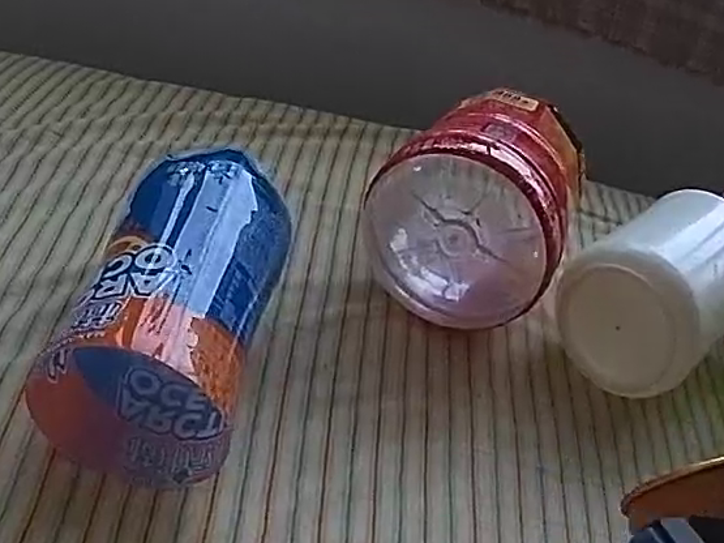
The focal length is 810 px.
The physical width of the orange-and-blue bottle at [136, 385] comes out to 0.053m.
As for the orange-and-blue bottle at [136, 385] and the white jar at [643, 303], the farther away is the white jar.
